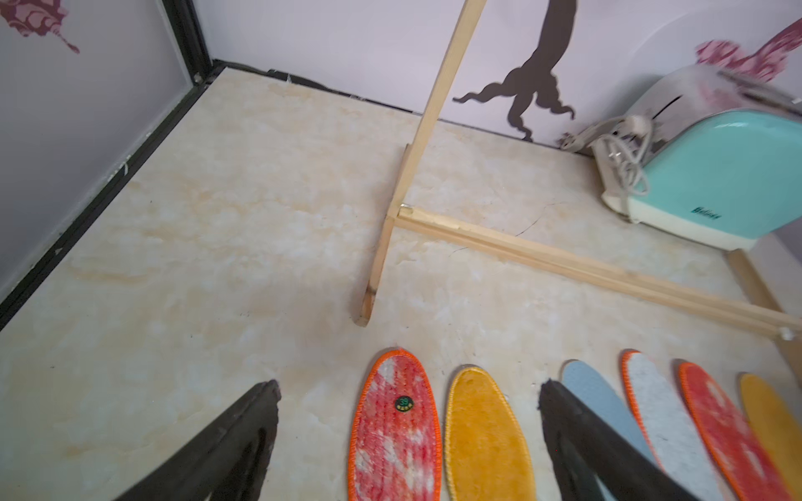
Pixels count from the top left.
Report the horizontal and vertical correction that brings the gripper in line with the yellow insole at (488,463).
right: 7.4 cm, down: 18.8 cm

Robot, how far forward along the tool axis is the yellow insole at (488,463) from your fingertips?
7.4 cm

